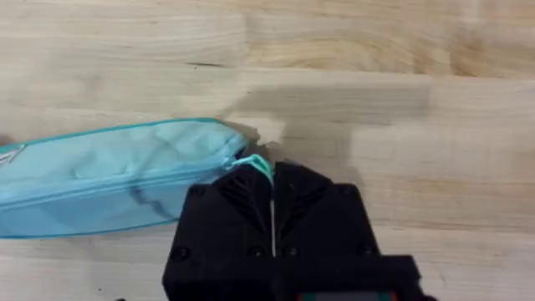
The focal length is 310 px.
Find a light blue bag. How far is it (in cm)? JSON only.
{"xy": [99, 181], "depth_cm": 21.6}
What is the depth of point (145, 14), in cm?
26.6
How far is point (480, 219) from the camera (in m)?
0.273
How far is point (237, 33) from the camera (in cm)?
26.7
